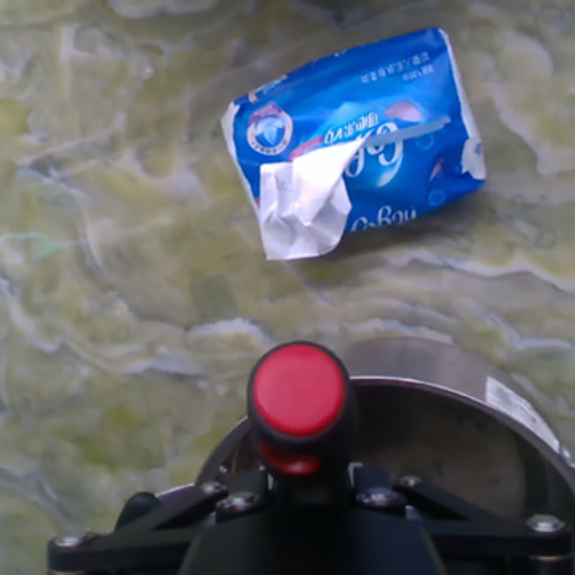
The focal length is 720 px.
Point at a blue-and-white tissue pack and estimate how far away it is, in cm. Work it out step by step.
Location: (355, 141)
Edges: (243, 184), (467, 104)
Size in the image = √((467 − 243)² + (184 − 104)²) = 238 px
Real size ≈ 14.2 cm
Distance from the camera = focal length × real size / size in the image = 720 × 14.2 / 238 = 43.0 cm
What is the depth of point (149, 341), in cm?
53.7
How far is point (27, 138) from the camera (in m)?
0.513
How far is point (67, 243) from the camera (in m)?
0.529
